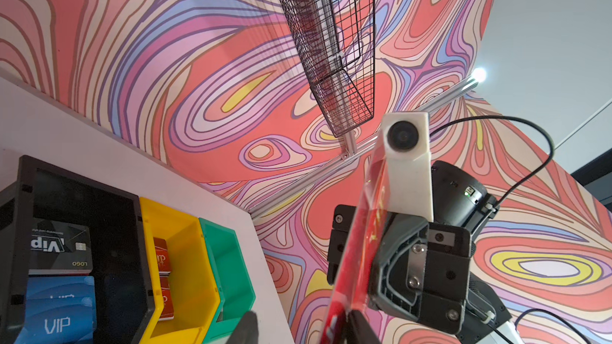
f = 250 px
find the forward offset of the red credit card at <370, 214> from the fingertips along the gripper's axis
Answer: 2.6 centimeters.
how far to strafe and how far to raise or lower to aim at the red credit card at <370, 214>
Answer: Right 3.0 centimeters and up 3.1 centimeters.
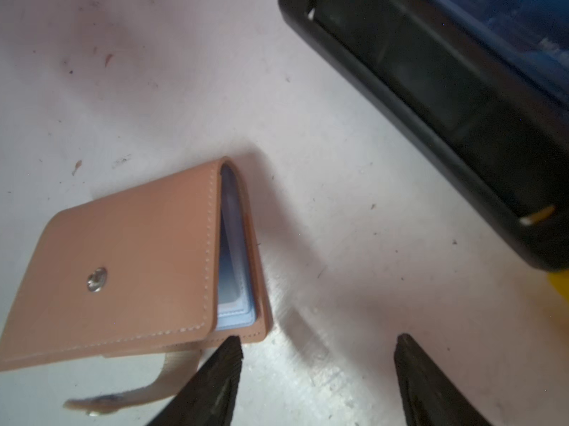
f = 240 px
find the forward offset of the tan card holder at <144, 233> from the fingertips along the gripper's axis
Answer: 2.5 centimeters.
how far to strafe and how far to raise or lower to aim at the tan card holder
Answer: Left 7.2 centimeters and up 3.5 centimeters.
